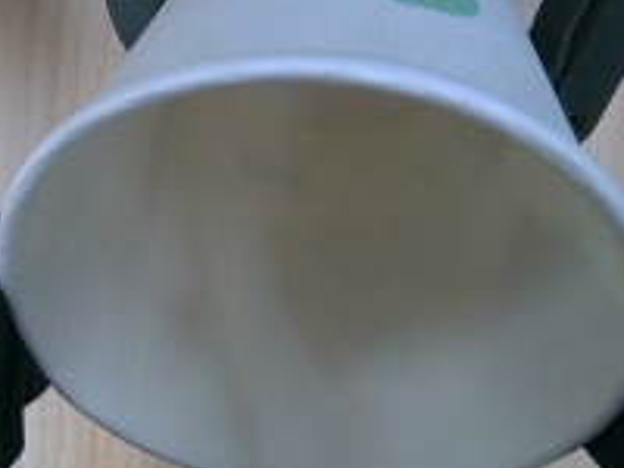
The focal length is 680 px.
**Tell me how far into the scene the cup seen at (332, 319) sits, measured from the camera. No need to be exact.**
About 11 cm.

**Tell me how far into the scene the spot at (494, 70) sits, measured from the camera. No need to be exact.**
About 6 cm.

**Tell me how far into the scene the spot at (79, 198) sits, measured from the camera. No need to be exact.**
About 8 cm.

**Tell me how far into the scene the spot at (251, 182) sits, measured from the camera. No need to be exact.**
About 12 cm.

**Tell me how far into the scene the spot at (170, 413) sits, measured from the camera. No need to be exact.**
About 9 cm.

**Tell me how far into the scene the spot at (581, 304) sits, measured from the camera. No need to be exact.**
About 8 cm.

